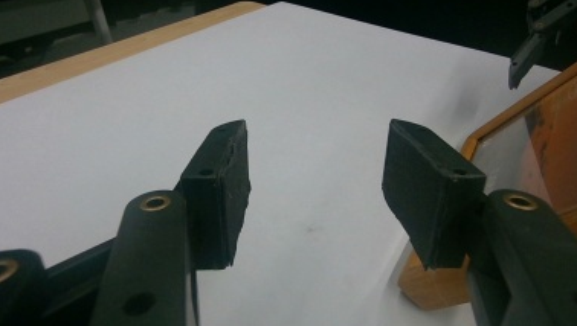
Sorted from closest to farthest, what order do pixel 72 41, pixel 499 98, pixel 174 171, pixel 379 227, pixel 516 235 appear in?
pixel 516 235 → pixel 379 227 → pixel 174 171 → pixel 499 98 → pixel 72 41

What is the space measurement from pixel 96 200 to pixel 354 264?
174 millimetres

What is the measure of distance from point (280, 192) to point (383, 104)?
168mm

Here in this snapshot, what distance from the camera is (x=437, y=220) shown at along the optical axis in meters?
0.08

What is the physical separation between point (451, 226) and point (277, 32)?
0.46 meters

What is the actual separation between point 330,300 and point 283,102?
0.21m

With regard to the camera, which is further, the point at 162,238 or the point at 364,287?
the point at 364,287

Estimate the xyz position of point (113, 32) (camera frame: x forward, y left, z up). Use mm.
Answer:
(1645, 862, 645)

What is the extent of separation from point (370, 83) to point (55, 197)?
313mm

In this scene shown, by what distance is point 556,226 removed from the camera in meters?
0.06

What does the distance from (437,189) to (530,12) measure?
0.920 feet

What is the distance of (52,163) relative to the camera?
249 millimetres

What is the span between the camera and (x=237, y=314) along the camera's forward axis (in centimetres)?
17.1

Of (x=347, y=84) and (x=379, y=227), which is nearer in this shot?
(x=379, y=227)

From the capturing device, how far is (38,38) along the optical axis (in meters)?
1.49

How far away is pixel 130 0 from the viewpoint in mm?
1629

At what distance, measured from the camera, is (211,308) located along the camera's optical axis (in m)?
0.17

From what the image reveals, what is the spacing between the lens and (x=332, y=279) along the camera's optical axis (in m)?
0.19

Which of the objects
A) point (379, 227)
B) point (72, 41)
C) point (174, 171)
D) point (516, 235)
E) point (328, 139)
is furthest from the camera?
point (72, 41)

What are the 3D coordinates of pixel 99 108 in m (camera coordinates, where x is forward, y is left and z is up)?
(0.307, 0.173, 0.050)

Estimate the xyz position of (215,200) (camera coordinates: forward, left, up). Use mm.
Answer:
(79, 17, -9)

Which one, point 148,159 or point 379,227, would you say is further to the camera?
point 148,159

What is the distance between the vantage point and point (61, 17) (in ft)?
4.65
